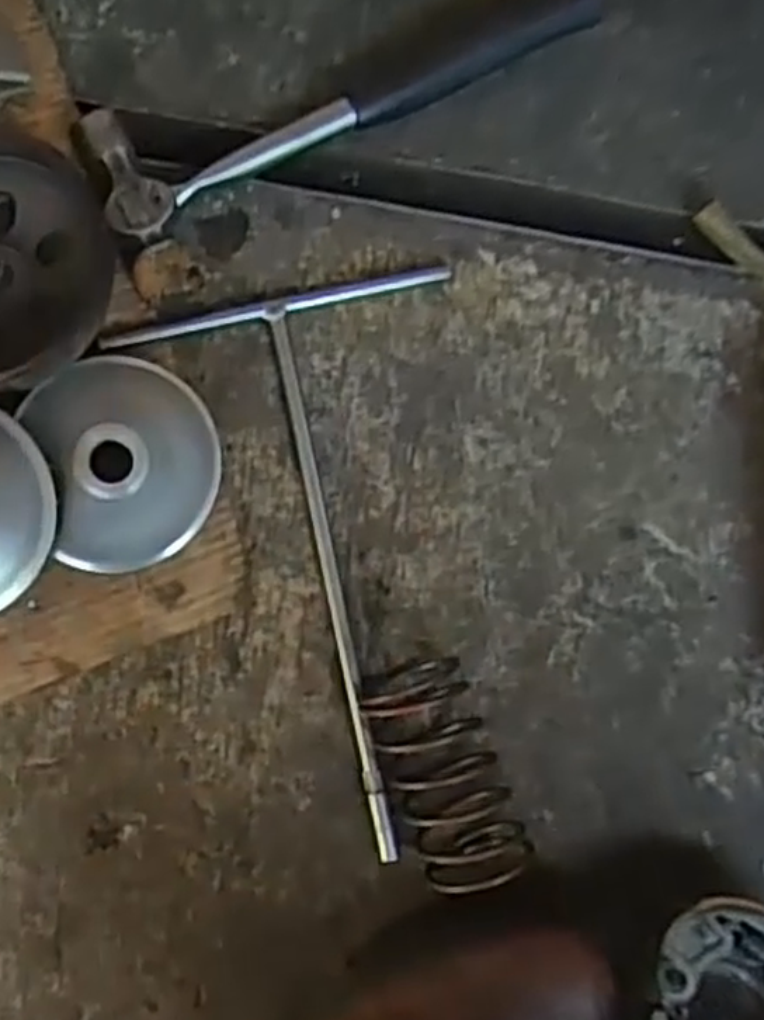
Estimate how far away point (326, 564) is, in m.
0.55
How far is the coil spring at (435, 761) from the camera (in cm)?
53.7
